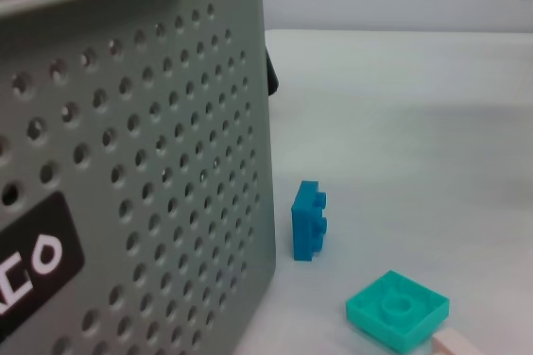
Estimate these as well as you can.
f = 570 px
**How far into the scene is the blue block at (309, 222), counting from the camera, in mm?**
292 mm.

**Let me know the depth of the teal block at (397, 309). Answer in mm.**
245 mm.

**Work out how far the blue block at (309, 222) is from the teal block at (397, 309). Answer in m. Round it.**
0.07 m.

